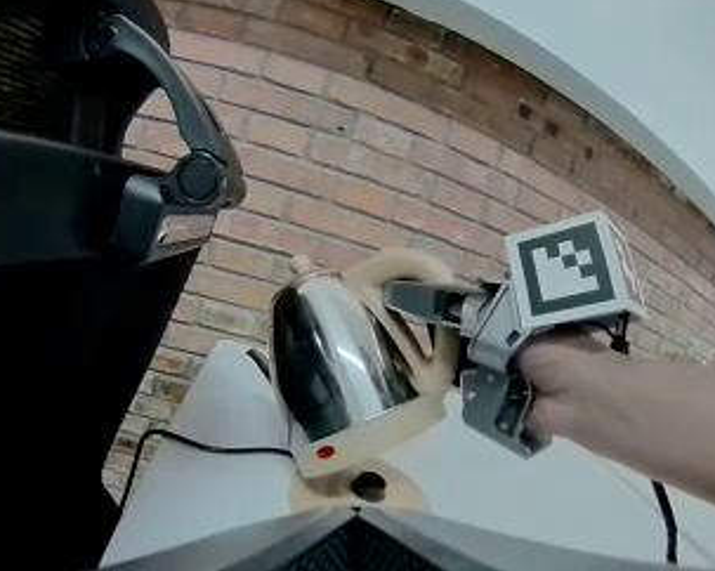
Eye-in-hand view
**Is it the case that the spot at pixel column 395, row 371 lies farther from the camera than the spot at pixel column 489, row 482? (yes/no)**
No

**Tell me the distance from the viewpoint to the spot at pixel column 272, row 230. Reply in plain English.**
The z-distance from the camera to the spot at pixel column 272, row 230 is 65.0 centimeters.

**Does the spot at pixel column 447, row 513 lie beyond 80 centimeters of the camera? (yes/no)**
No

**Where along the depth axis is the spot at pixel column 428, row 194, counting from the camera? Reply in plain English.**
The distance from the camera to the spot at pixel column 428, row 194 comes out to 69.0 centimeters.

**Say the depth of the spot at pixel column 527, row 227. Reply in plain English.**
The spot at pixel column 527, row 227 appears at a camera distance of 74.1 centimeters.

**Camera distance of the spot at pixel column 572, row 232? Reply in plain English.**
The spot at pixel column 572, row 232 has a depth from the camera of 20.4 centimeters.

